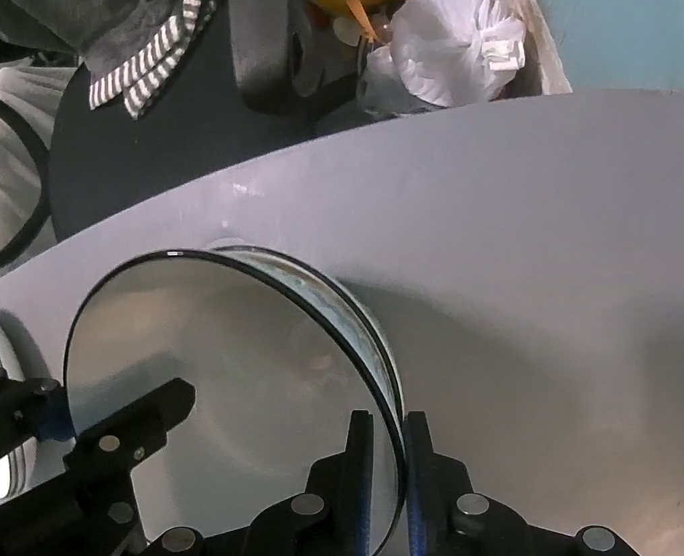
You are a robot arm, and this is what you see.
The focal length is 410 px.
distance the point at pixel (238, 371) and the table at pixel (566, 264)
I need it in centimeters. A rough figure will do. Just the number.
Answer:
14
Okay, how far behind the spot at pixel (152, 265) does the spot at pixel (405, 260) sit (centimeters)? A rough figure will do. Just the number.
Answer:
6
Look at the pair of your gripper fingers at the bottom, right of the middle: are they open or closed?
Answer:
They are nearly closed, with only a narrow gap between them.
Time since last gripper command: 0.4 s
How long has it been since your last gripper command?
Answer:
0.4 s
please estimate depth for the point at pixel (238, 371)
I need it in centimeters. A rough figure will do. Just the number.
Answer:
14
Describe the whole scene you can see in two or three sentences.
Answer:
A pale grey tabletop with a curved edge fills much of the view, with round, dark-rimmed dishware on it and black gripper fingers along the bottom. Beyond the table edge there is a dark surface with striped fabric over it, and a white plastic bag near the top. A patch of blue-green shows in the upper right corner.
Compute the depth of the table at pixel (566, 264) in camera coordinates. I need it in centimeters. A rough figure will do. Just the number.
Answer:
15
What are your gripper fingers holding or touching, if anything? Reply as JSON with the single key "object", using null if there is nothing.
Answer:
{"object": "round dish-like item with a dark rim"}
